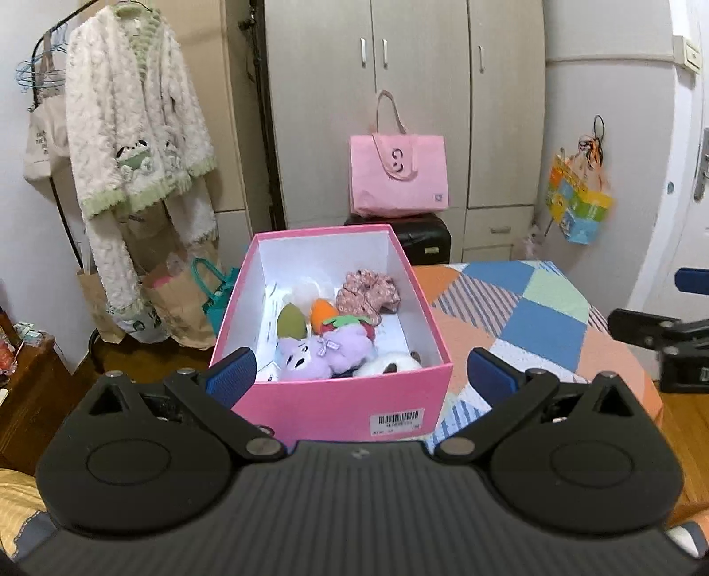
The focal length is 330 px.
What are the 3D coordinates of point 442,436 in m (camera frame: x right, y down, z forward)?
(0.085, 0.164, 0.298)

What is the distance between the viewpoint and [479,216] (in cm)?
125.2

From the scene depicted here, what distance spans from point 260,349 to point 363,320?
0.478ft

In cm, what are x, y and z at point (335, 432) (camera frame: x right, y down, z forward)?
(-2.1, 14.2, 27.4)

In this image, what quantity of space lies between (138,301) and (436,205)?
38.23 inches

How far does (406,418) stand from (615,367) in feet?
1.04

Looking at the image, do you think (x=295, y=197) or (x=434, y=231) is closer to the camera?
(x=434, y=231)

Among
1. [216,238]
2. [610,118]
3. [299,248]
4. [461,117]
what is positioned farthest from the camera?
[216,238]

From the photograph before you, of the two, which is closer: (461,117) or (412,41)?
(412,41)

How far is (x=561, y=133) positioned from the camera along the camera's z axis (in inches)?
39.47

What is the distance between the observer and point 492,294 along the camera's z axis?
504mm

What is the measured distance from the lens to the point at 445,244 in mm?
1035

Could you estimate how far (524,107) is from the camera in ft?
3.37

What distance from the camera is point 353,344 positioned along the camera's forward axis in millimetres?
313

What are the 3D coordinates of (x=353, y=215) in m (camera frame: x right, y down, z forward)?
(-0.017, -0.211, 1.163)

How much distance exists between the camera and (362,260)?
1.643ft

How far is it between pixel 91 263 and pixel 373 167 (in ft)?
3.82

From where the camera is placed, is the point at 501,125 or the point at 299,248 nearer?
the point at 299,248

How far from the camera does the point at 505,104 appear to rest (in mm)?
1021

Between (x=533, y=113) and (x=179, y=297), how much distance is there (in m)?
1.45

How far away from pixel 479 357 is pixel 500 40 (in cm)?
125.3

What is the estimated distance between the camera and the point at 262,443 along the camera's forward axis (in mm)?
61

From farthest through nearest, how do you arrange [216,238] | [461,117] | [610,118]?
[216,238] → [461,117] → [610,118]
